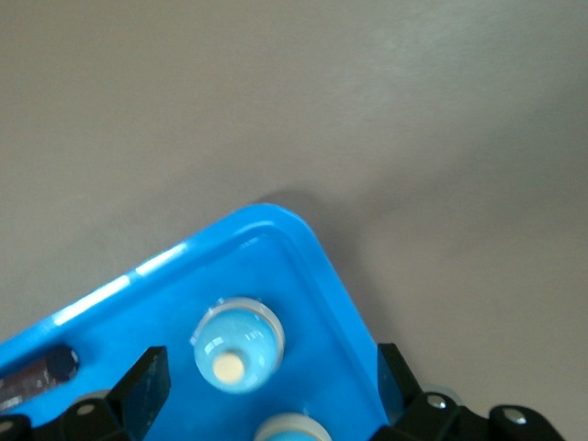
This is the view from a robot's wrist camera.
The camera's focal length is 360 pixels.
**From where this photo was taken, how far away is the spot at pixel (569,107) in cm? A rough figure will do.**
24

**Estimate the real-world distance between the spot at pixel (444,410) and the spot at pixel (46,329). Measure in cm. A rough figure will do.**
26

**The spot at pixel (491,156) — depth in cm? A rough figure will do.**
24

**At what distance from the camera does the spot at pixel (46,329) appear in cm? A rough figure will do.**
24

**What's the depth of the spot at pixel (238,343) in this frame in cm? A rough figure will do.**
23

